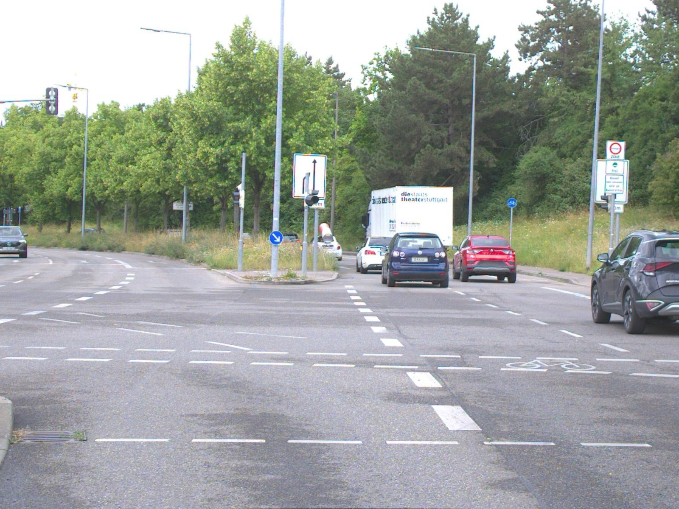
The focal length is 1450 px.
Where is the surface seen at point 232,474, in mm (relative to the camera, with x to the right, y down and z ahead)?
(-665, 1355, 9010)

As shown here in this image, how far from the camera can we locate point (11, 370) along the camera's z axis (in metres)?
15.2

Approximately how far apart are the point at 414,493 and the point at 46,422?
3.98m

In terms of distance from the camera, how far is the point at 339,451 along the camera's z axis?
32.7 ft

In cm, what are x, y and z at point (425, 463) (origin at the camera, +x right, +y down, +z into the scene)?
(55, 133, 935)

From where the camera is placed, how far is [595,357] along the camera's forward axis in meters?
18.2

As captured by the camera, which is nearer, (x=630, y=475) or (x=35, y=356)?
(x=630, y=475)

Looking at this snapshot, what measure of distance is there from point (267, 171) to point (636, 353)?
1801 inches

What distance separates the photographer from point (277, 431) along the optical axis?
1093 centimetres

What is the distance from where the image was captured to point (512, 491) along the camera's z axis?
8523mm

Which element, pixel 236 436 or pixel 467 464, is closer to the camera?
pixel 467 464

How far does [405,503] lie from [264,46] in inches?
2194

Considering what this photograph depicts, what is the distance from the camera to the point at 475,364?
16766 mm

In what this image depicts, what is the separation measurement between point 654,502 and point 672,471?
1.16 m

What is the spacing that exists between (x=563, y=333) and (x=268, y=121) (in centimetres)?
4099

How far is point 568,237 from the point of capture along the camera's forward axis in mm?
72049

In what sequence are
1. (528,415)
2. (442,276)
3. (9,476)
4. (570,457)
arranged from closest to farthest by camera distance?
(9,476) → (570,457) → (528,415) → (442,276)

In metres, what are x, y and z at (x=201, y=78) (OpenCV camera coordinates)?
(-6.85, -8.70, 72.34)

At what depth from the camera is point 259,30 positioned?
63451 mm

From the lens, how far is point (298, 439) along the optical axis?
34.4 feet

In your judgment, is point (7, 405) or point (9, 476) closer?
point (9, 476)

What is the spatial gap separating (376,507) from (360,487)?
66 centimetres

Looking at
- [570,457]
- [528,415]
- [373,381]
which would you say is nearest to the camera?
[570,457]
